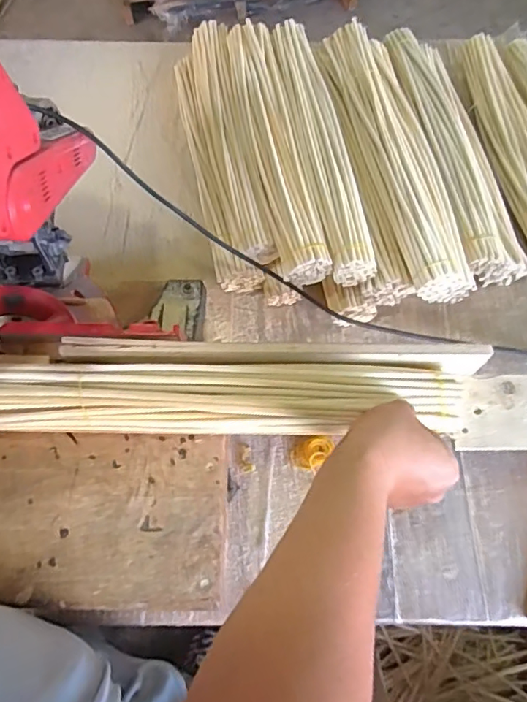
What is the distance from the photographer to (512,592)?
0.61 m

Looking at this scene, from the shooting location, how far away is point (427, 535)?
2.073ft

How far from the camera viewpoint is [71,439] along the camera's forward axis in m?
0.55

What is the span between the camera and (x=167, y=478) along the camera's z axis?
534mm

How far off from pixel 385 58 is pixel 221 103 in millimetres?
294

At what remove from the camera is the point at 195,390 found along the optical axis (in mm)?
500

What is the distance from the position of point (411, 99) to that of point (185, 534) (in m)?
0.72

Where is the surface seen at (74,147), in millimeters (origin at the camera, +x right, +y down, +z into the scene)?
(-200, -214, 524)

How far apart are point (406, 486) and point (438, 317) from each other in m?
0.40

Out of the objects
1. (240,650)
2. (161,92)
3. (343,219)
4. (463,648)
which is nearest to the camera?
(240,650)

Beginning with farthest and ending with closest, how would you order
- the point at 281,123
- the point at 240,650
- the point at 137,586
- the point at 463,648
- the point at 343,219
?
the point at 463,648 > the point at 281,123 > the point at 343,219 > the point at 137,586 > the point at 240,650

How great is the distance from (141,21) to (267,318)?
6.587ft

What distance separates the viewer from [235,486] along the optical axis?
656 millimetres

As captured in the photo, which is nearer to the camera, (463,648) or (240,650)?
(240,650)

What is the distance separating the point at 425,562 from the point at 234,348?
13.19 inches

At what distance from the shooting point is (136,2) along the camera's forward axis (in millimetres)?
2030

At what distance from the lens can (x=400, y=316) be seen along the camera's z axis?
750 mm

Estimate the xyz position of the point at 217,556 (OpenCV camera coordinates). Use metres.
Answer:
(-0.044, 0.189, 0.509)

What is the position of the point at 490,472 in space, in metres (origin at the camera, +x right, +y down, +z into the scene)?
(0.273, 0.145, 0.658)

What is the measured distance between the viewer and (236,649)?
0.976 feet

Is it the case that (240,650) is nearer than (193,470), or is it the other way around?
(240,650)

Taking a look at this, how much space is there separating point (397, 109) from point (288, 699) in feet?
2.47

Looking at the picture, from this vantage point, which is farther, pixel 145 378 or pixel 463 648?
pixel 463 648
